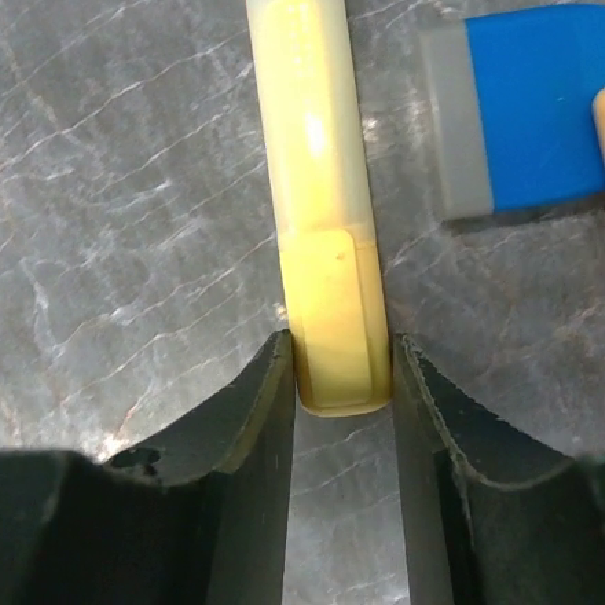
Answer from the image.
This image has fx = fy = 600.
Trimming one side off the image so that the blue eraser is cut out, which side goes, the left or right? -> right
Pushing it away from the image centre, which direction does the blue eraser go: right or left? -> right
